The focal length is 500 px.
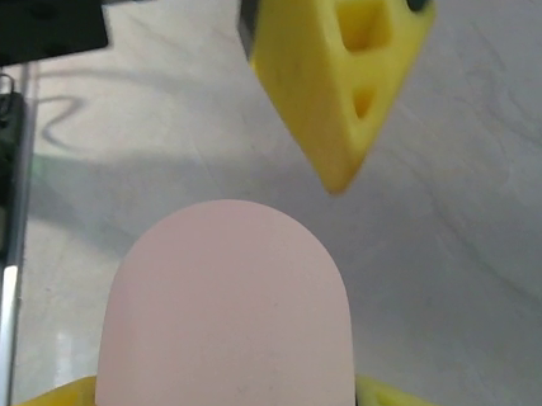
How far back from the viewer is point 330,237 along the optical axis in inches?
16.39

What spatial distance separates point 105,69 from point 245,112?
0.169 metres

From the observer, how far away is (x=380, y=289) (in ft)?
1.282

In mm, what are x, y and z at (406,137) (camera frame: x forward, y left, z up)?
(476, -123, 60)

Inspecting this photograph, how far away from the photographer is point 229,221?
82mm

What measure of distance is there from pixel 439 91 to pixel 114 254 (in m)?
0.345

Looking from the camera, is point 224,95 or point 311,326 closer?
point 311,326

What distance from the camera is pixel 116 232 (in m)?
0.418

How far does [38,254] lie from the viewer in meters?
0.405

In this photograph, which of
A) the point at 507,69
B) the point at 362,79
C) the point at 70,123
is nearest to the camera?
the point at 362,79

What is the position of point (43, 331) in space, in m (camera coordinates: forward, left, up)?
(0.368, 0.177, -0.100)

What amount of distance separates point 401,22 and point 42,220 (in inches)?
15.73

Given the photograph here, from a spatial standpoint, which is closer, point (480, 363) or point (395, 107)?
point (480, 363)

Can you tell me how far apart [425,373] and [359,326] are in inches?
2.11

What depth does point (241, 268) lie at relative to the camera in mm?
80

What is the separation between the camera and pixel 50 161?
1.515ft

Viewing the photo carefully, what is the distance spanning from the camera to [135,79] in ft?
1.716

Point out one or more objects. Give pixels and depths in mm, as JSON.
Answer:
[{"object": "case", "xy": [222, 359], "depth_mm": 74}]
